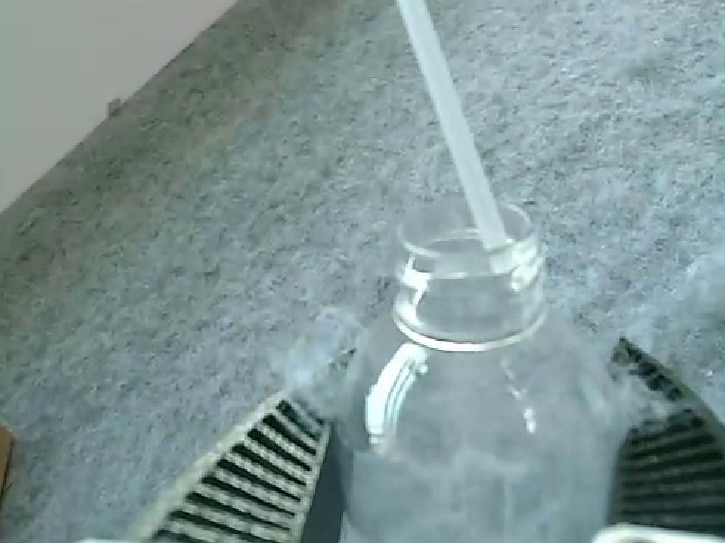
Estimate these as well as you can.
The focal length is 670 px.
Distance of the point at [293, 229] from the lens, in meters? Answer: 0.319
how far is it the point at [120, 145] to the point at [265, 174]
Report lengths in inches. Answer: 5.5
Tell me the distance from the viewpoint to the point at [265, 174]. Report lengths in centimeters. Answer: 35.7
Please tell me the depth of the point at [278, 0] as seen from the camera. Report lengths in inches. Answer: 19.3
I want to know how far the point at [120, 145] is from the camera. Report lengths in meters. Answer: 0.443
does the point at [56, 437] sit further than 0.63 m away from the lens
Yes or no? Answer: no
